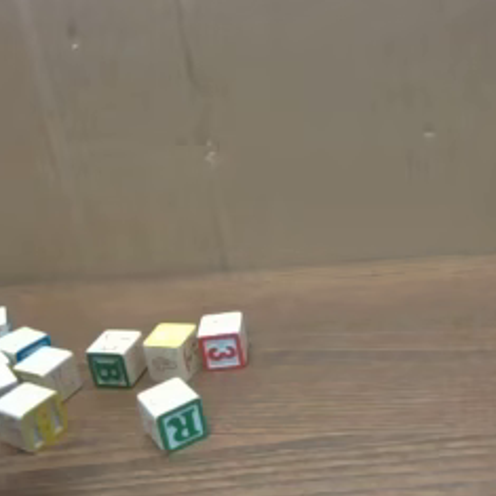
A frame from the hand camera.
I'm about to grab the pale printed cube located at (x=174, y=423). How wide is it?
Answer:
0.037 m
